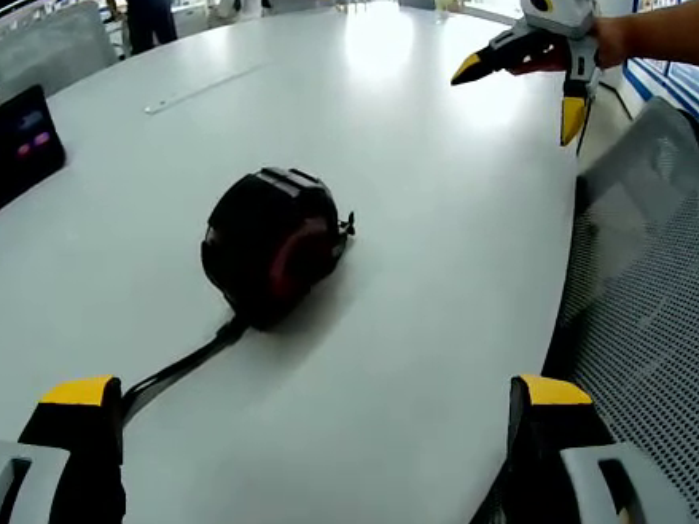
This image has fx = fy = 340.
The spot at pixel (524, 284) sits 9.7 inches from the camera.
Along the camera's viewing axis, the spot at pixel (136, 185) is 12.3 inches out.
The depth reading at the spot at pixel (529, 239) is 10.9 inches.
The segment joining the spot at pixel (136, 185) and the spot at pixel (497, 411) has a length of 15.6 inches.
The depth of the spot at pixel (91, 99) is 21.1 inches.
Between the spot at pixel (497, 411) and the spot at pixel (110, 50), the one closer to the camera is the spot at pixel (497, 411).
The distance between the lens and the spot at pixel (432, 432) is 7.0 inches.
